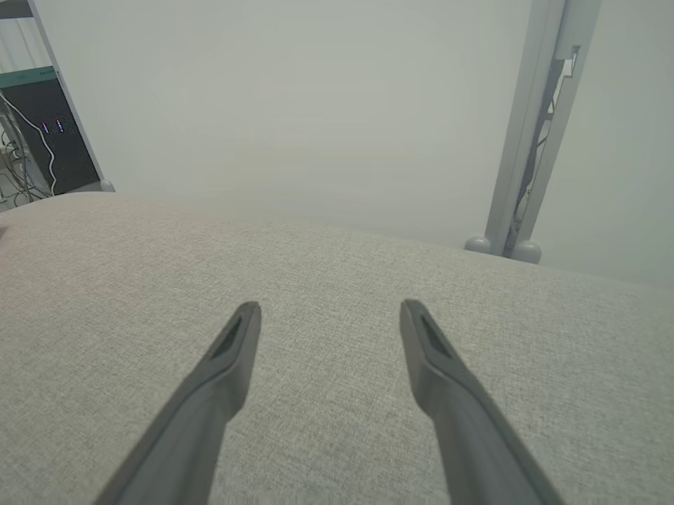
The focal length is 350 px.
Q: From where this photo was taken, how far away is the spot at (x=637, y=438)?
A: 14.2 cm
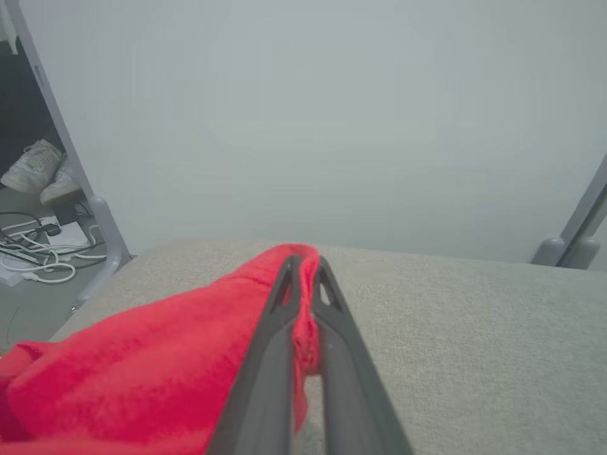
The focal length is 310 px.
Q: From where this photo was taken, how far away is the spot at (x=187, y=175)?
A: 63.6 cm
